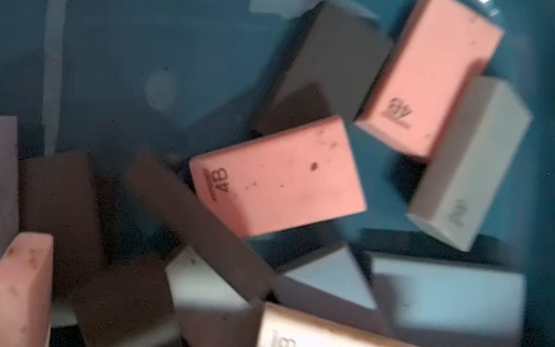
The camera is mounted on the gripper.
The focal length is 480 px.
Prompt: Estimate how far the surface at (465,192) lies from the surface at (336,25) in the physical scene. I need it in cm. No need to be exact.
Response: 6 centimetres

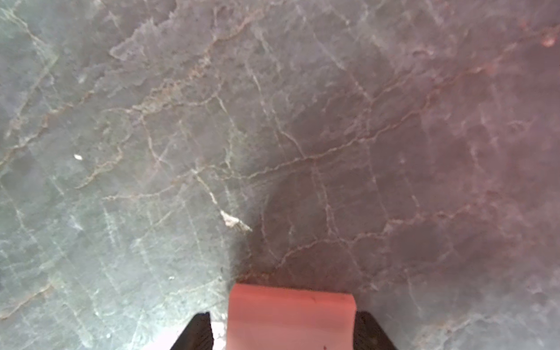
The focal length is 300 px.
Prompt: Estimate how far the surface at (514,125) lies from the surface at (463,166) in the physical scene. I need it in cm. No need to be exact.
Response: 2 centimetres

